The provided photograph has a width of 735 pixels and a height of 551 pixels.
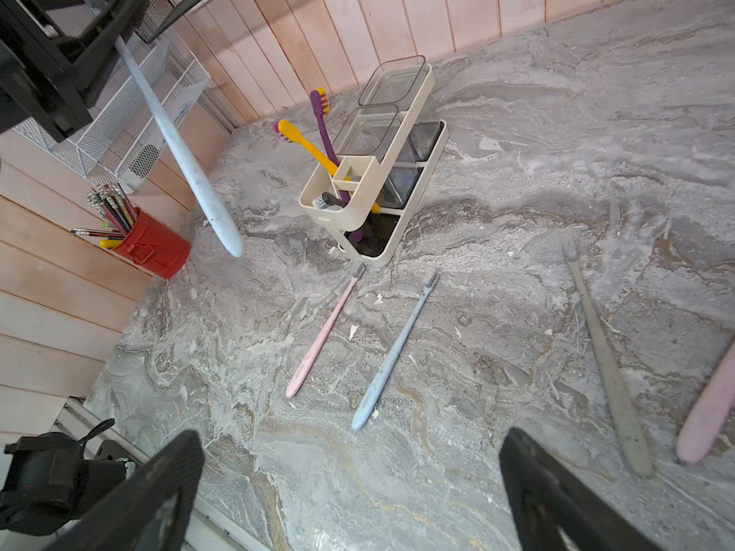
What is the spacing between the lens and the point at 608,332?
28.0cm

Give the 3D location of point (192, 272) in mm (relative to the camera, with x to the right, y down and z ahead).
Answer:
(-367, -7, 632)

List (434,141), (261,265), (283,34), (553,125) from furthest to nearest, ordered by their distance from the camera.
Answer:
1. (283,34)
2. (261,265)
3. (434,141)
4. (553,125)

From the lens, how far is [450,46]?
1.888 ft

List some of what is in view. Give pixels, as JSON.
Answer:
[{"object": "slim pale-blue toothbrush", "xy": [180, 152]}]

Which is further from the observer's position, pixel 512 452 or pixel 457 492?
pixel 457 492

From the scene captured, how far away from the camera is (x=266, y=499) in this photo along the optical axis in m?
0.35

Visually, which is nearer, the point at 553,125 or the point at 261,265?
the point at 553,125

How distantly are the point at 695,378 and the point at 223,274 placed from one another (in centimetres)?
62.1

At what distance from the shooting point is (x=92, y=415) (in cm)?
56.9

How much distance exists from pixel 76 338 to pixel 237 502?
53.3cm

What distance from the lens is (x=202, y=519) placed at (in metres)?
0.37

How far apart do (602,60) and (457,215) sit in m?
0.26

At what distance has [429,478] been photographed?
0.29 m

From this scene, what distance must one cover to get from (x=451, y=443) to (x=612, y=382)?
0.14 m

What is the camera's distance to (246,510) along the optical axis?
35.3 cm

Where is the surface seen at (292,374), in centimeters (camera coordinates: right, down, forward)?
(-10.0, 12.1, 40.6)

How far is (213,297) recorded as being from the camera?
56.0cm
